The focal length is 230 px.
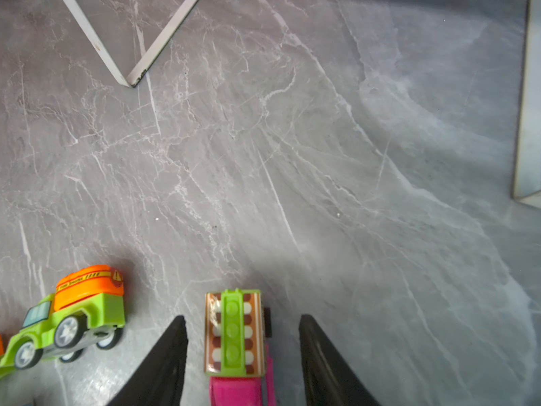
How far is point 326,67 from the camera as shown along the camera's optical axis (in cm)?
18.5

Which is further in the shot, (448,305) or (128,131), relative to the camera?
(128,131)

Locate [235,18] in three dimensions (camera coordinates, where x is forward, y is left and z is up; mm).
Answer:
(208, 34, 161)

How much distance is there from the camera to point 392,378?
11.7 centimetres

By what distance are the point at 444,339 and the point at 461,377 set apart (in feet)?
0.048

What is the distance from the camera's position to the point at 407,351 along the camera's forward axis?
12.1 centimetres

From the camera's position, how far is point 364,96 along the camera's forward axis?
0.174 metres

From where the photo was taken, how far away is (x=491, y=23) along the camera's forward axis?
0.196 m

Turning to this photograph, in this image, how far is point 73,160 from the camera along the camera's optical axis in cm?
15.9

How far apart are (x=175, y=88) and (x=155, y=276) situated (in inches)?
5.54

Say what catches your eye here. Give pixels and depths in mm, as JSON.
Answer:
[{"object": "pink truck", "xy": [235, 337], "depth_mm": 92}]

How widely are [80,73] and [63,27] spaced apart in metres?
0.078

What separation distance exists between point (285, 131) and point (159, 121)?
0.099 metres

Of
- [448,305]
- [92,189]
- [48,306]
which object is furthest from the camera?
[92,189]

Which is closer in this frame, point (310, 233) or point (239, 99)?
point (310, 233)

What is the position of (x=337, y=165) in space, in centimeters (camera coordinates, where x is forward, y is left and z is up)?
(15.5, -4.3, 2.3)

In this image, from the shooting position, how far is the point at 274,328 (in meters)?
0.123

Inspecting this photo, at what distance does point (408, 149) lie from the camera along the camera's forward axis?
0.522 ft
